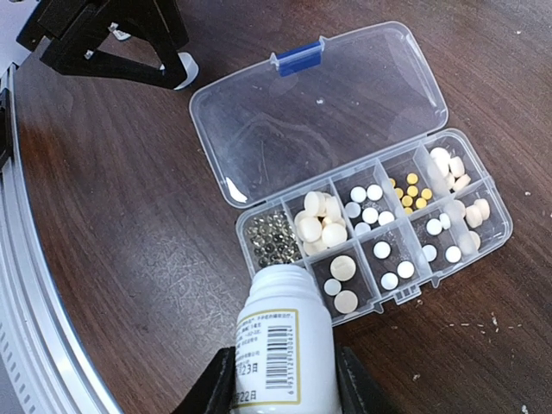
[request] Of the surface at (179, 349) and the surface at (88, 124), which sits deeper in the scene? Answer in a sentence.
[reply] Of the surface at (179, 349) and the surface at (88, 124), the one farther from the camera is the surface at (88, 124).
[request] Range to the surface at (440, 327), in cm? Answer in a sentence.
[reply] The depth of the surface at (440, 327) is 12.1 cm.
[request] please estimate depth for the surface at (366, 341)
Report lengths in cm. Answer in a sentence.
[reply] From the viewpoint of this photo, the surface at (366, 341) is 12.7 cm away.
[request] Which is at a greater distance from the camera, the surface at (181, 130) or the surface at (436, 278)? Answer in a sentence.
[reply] Of the surface at (181, 130) and the surface at (436, 278), the one with the larger depth is the surface at (181, 130).
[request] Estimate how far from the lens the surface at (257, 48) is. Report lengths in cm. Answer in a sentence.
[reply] The camera is separated from the surface at (257, 48) by 19.7 cm.
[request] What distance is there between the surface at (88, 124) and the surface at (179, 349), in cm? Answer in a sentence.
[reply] The surface at (88, 124) and the surface at (179, 349) sit about 20.6 cm from each other.
